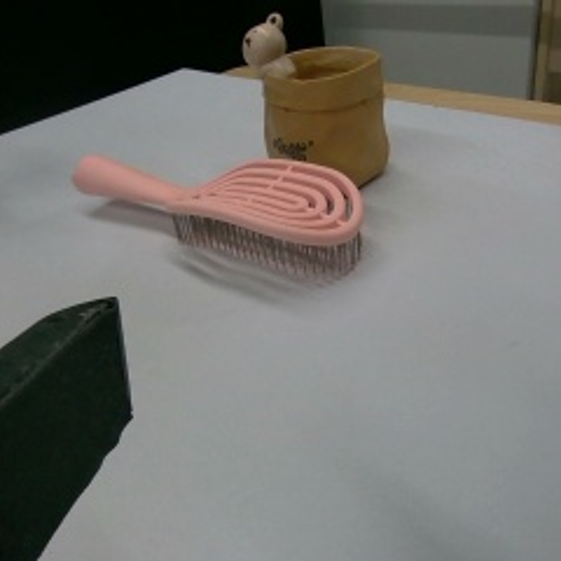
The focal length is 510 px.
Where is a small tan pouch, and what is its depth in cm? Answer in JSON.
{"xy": [323, 104], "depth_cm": 29.2}
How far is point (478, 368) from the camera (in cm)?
20.2
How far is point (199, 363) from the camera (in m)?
0.226
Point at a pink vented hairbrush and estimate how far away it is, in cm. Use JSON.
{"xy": [276, 213], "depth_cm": 25.8}
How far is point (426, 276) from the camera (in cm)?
25.3
